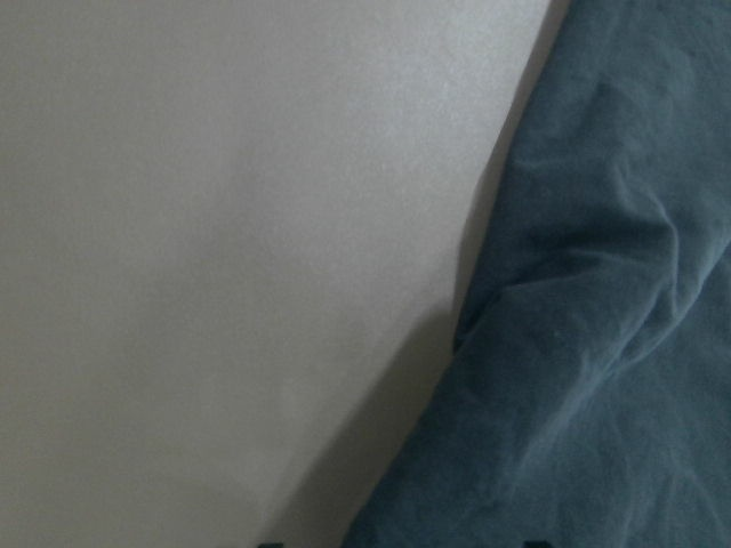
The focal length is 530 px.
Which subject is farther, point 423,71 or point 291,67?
point 423,71

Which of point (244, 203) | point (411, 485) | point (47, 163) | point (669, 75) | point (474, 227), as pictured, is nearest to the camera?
point (47, 163)

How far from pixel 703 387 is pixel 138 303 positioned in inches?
10.14

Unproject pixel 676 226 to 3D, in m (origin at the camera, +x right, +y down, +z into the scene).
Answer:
(0.137, -0.022, 0.235)

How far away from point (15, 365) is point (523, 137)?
0.17 meters

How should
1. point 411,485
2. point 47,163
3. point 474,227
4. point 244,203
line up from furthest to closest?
point 474,227 > point 411,485 > point 244,203 > point 47,163

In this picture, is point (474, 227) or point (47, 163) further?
point (474, 227)

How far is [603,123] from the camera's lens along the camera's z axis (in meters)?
0.21

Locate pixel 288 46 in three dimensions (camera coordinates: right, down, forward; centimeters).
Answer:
(-2.2, -6.6, 15.2)

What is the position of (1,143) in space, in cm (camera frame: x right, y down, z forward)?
(-8.2, -3.0, 11.9)

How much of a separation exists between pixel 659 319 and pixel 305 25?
18.1 cm

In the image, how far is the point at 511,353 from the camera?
0.584 feet

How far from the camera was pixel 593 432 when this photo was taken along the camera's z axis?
220mm

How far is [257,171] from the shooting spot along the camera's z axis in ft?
0.49

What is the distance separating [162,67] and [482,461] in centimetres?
14.9

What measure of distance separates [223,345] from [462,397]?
7.9 cm

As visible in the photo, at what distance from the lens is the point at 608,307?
0.615ft

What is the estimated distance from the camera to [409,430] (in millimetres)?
179

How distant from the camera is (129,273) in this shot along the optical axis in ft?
0.44

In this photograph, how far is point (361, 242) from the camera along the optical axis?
0.547 ft

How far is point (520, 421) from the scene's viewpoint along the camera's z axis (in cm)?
17.5

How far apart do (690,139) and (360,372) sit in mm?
195

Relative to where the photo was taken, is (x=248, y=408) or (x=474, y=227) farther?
(x=474, y=227)
